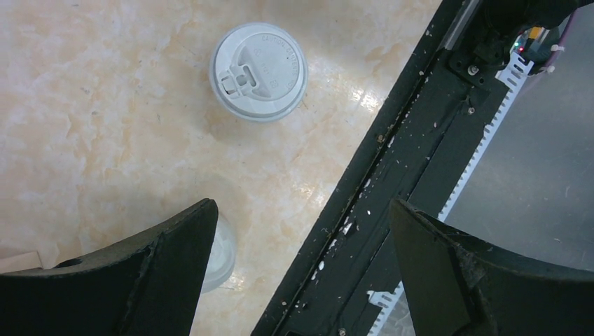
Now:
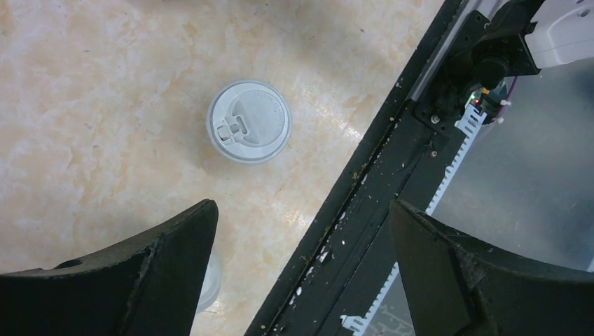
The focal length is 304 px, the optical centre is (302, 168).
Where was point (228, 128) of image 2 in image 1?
[234, 80]
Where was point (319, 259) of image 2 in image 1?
[343, 231]
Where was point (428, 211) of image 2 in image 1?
[463, 178]
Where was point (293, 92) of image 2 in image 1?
[308, 44]
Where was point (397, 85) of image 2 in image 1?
[427, 33]
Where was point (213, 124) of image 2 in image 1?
[217, 75]
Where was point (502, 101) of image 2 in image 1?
[553, 47]
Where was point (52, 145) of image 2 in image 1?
[49, 113]
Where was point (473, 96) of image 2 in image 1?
[517, 44]
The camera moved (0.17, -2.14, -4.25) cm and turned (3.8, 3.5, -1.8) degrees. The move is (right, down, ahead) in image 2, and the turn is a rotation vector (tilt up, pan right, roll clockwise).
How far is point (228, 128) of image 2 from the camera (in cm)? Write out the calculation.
In image 1: (234, 80)
Lens distortion: small
Corrected for the turn = (234, 80) rotated by (-3.8, -3.5, 1.8) degrees = (218, 98)
Disparity in y = 98 − 128 = -30 px
Pixels from centre = 98 − 168 = -70 px
Depth = (focal length × move down − pixels from centre × move ahead) / disparity = (304 × (-2.14) − (-70) × (-4.25)) / (-30) = (-650.56 − 297.5) / (-30) = -948.06 / (-30) = 31.6 cm
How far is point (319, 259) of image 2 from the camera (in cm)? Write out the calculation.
In image 1: (343, 231)
Lens distortion: small
Corrected for the turn = (343, 231) rotated by (-3.8, -3.5, 1.8) degrees = (322, 253)
Disparity in y = 253 − 259 = -6 px, too small to triangulate
Depth by eye ≈ 44.3 cm
